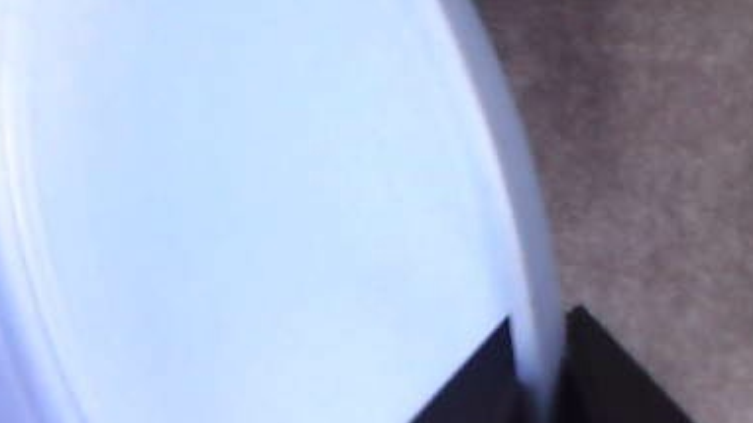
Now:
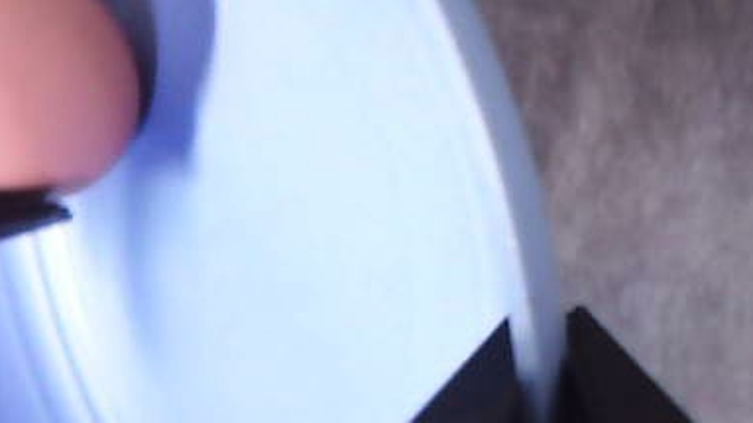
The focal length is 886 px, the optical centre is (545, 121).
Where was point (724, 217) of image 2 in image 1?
hidden
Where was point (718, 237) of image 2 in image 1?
hidden
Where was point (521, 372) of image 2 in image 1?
on the gripper
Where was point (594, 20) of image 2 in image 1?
hidden
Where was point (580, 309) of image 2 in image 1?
on the gripper
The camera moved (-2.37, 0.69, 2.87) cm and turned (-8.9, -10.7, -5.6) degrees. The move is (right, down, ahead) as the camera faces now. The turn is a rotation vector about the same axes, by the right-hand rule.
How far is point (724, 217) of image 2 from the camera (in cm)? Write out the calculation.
Same point in image 1: hidden, so can't triangulate
Depth by eye ≈ 21.3 cm
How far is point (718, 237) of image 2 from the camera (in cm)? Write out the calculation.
Same point in image 1: hidden, so can't triangulate
Depth by eye ≈ 21.4 cm
